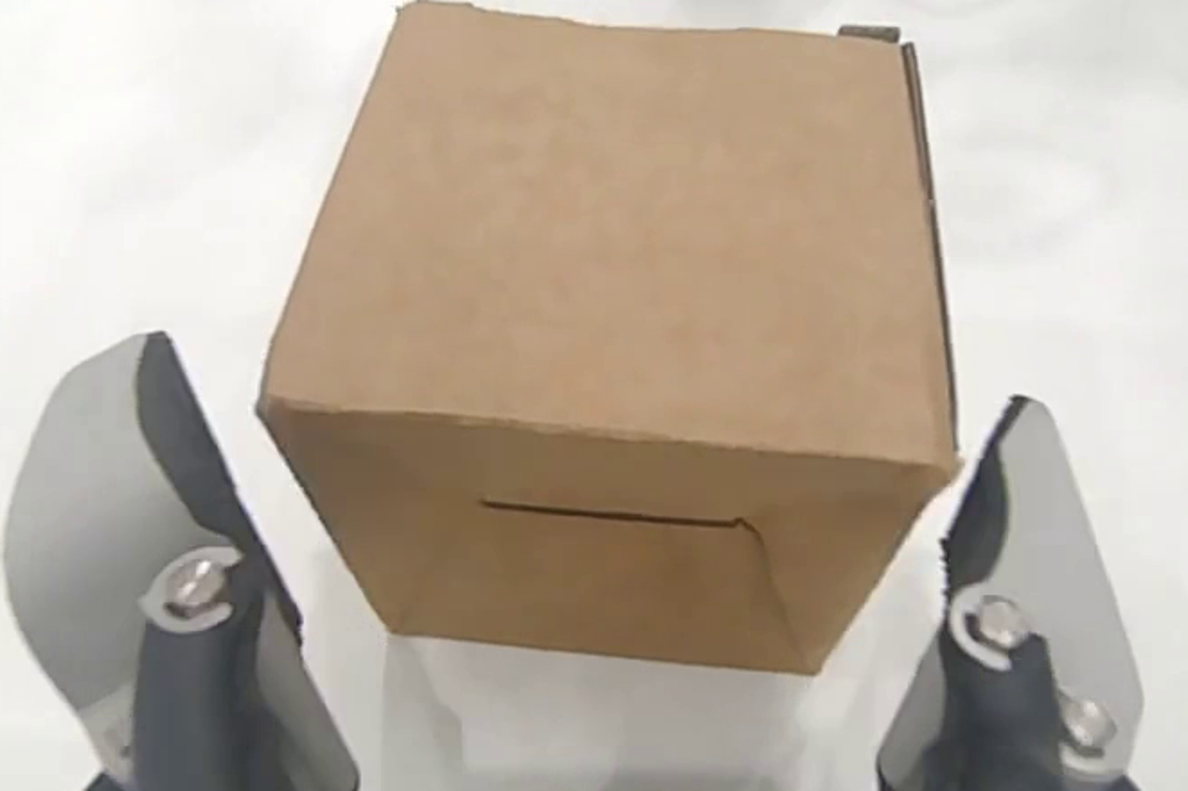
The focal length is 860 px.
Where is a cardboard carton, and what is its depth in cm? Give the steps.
Position in the image: (624, 270)
Edge pixels: (282, 313), (951, 365)
Size in the image = √((951 − 282)² + (365 − 313)²) = 671 px
Actual size ≈ 7.9 cm
Depth = focal length × actual size / size in the image = 860 × 7.9 / 671 = 10.1 cm
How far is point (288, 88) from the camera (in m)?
0.256
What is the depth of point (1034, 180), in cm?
23.8
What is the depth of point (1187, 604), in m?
0.167
